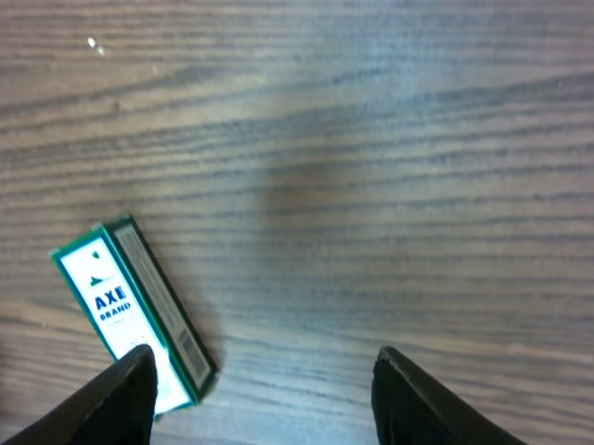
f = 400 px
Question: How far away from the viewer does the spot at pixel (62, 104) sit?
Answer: The depth is 7.1 in.

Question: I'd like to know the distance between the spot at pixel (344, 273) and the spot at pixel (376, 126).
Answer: Around 2.7 in.

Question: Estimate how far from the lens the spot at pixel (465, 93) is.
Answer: Close to 6.7 in.

